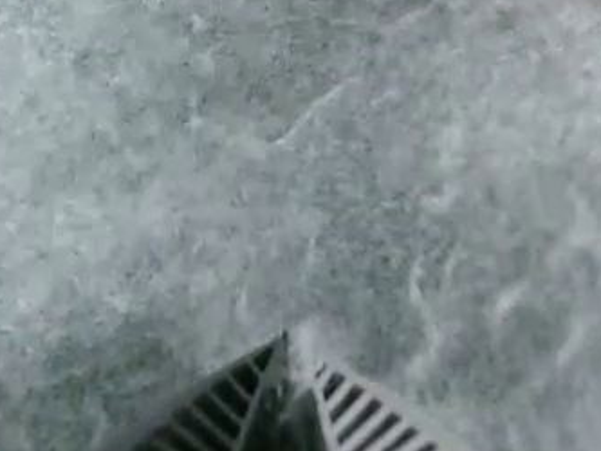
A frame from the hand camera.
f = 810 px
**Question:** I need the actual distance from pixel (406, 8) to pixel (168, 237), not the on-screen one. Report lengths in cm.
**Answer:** About 7.9 cm apart.

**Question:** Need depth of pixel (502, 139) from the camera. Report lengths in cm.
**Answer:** The depth is 18.1 cm.

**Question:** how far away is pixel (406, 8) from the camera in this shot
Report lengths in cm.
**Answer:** Close to 19.6 cm.

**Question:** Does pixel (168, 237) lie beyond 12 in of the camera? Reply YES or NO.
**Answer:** NO.

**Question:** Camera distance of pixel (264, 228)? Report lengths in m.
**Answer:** Pixel (264, 228) sits about 0.181 m away.

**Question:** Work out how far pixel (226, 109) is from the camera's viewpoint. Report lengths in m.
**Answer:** Roughly 0.193 m from the viewpoint.

